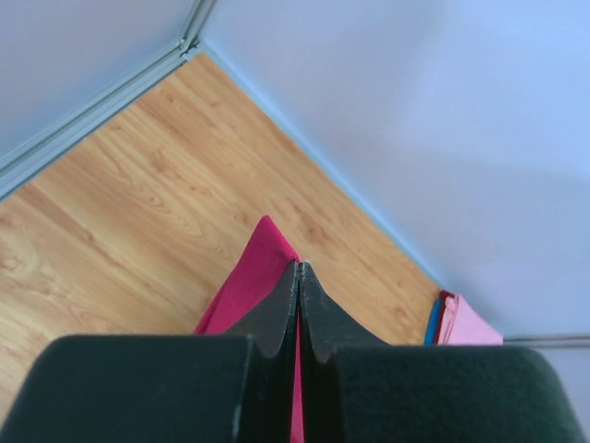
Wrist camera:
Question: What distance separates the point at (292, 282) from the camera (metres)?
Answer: Estimated at 0.120 metres.

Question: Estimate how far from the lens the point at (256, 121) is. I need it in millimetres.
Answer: 796 millimetres from the camera.

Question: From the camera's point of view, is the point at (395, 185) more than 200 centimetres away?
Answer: Nope

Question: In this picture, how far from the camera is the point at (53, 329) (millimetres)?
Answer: Looks like 484 millimetres.

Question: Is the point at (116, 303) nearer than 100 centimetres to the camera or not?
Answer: Yep

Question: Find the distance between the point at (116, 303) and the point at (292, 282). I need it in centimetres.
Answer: 50.9 centimetres or so.

